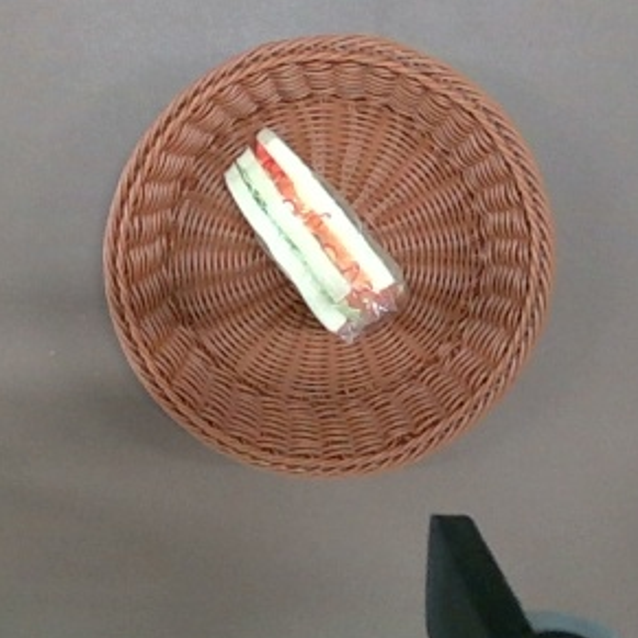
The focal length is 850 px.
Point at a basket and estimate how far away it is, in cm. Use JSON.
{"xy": [419, 150], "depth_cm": 58.4}
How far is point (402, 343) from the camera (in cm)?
60.5
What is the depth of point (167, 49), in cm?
58.9
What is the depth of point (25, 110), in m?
0.596
